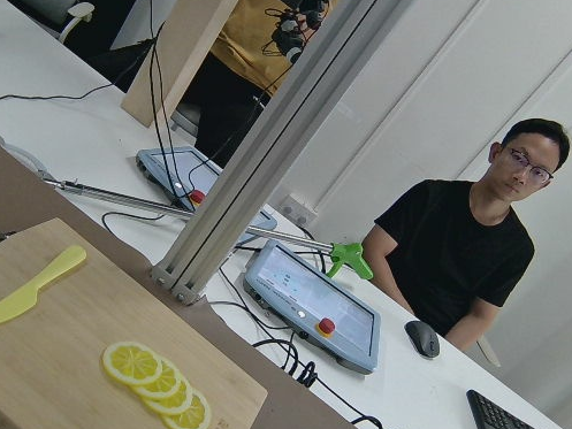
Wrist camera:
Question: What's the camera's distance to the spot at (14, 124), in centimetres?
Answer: 96.3cm

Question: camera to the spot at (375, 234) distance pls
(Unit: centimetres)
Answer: 173.1cm

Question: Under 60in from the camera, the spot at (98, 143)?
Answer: yes

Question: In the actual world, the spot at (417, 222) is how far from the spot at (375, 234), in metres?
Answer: 0.134m

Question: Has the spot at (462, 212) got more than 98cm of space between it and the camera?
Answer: yes

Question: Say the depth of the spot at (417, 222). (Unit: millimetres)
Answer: 1708mm

